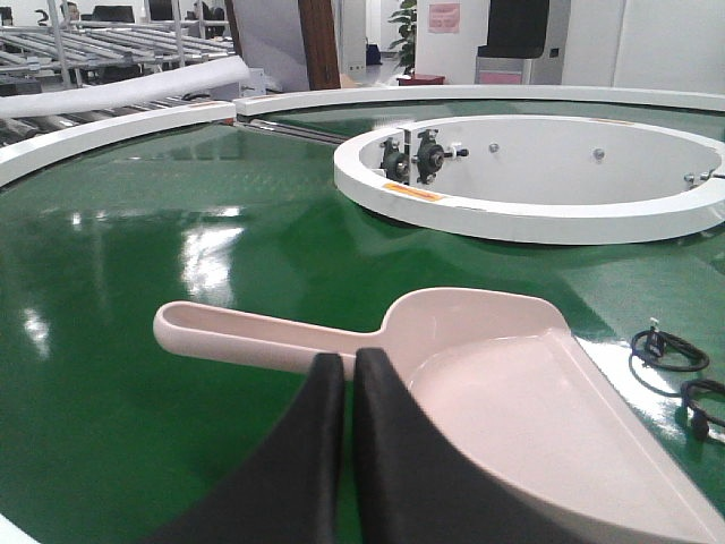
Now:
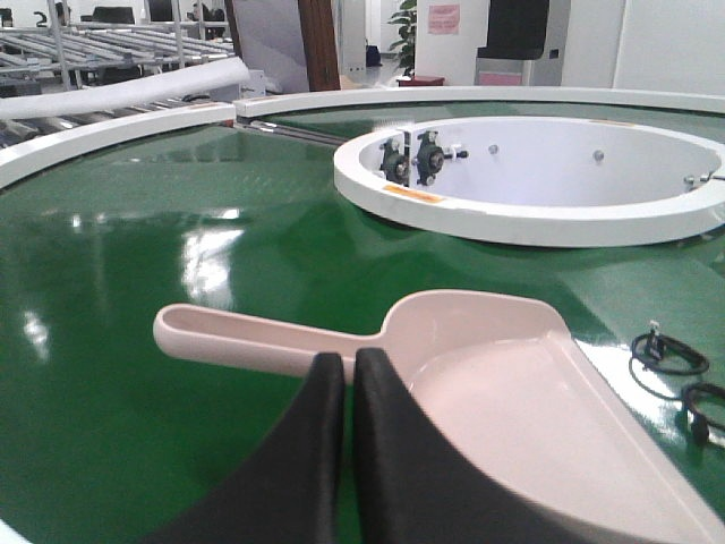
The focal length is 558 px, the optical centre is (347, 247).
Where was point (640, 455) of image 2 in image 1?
[640, 451]
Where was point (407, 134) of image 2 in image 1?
[407, 132]
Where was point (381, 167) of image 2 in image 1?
[381, 165]
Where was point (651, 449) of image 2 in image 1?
[651, 444]
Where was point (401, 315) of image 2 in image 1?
[401, 312]
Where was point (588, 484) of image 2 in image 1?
[588, 480]
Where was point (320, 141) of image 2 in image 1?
[320, 139]
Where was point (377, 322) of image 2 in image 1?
[377, 319]
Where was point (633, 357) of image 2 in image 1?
[633, 354]
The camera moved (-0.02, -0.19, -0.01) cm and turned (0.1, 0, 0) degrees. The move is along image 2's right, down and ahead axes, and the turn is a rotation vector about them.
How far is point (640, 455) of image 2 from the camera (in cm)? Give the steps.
Match in image 1: (640, 451)
Lens distortion: small
With the camera's turn undone = (640, 451) rotated by (-0.1, 0, 0) degrees = (640, 452)
Shift in y = 452 - 455 = -3 px, too small to triangulate
Depth by eye ~ 31.9 cm
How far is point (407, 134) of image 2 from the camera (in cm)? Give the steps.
Match in image 1: (407, 132)
Lens distortion: small
With the camera's turn undone = (407, 132) rotated by (-0.1, 0, 0) degrees = (407, 133)
Shift in y = 133 - 134 = -1 px, too small to triangulate
Depth by eye ~ 102.8 cm
